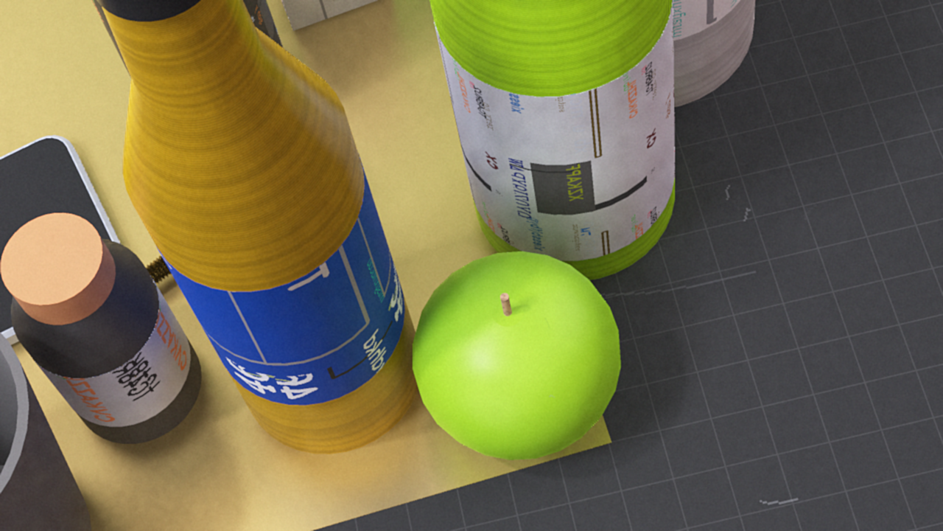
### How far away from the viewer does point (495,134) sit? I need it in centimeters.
49.9 cm.

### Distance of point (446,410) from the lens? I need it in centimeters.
50.8 cm.

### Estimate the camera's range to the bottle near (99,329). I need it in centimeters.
50.0 cm.

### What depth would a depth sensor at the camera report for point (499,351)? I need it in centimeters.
49.6 cm.

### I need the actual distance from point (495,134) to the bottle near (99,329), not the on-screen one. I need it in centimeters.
12.9 cm.

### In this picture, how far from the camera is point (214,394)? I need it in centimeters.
56.4 cm.

